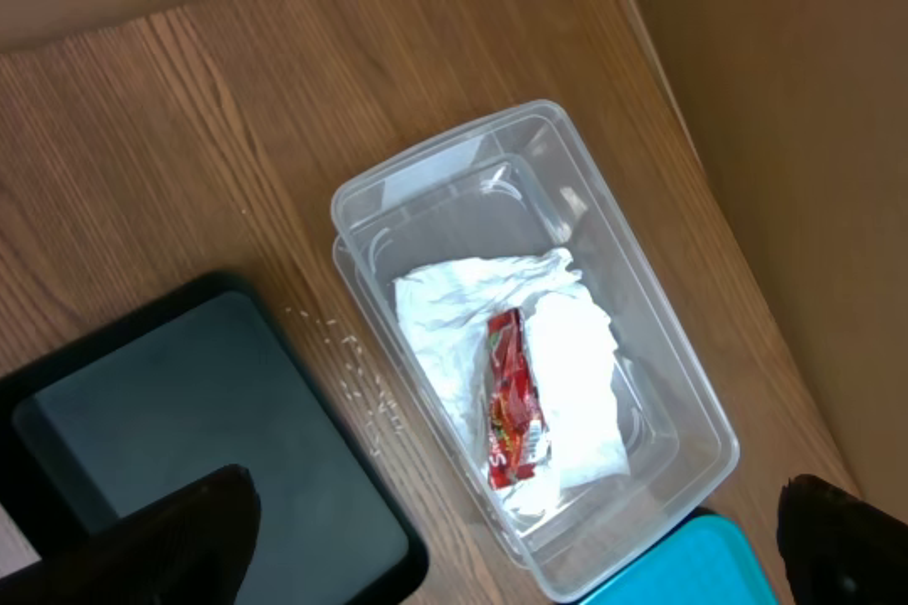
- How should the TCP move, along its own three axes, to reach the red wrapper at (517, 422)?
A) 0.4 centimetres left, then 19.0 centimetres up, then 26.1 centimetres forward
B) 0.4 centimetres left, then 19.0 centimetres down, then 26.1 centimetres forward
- B)
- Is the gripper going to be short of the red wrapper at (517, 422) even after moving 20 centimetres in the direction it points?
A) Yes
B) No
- A)
